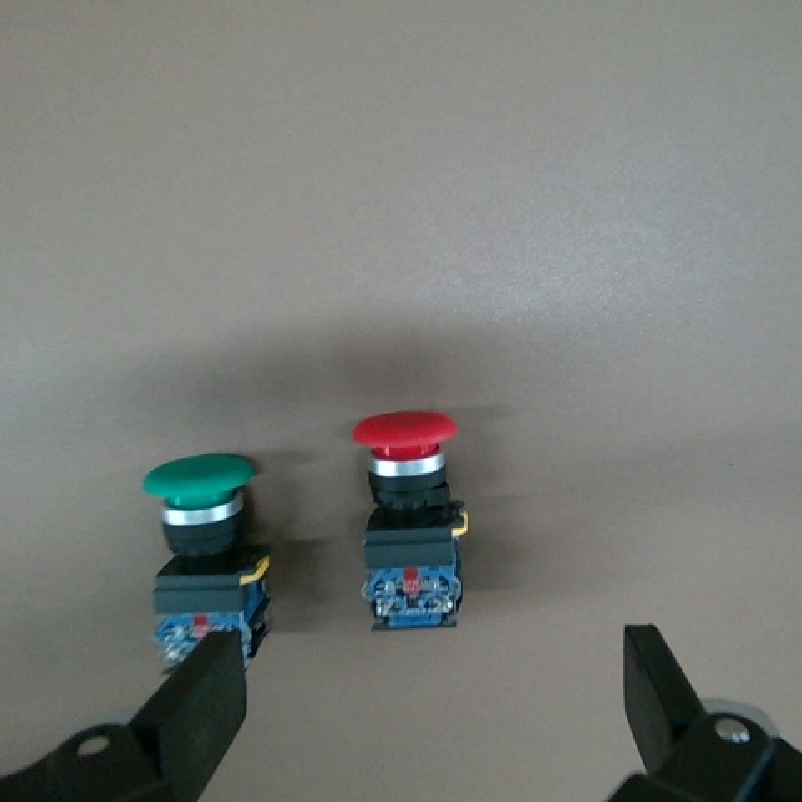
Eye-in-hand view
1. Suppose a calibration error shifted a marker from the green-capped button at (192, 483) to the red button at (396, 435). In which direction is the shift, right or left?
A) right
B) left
A
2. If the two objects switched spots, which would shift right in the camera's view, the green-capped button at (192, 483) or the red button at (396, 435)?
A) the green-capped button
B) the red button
A
